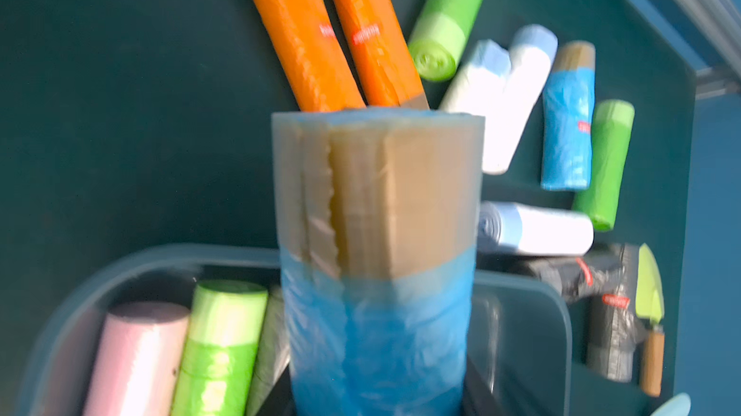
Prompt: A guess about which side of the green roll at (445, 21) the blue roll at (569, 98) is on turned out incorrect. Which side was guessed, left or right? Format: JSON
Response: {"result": "left"}

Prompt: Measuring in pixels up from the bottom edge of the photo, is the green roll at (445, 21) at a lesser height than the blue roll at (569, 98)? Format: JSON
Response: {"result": "no"}

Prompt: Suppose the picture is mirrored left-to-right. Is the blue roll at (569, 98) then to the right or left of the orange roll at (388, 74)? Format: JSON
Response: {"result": "left"}

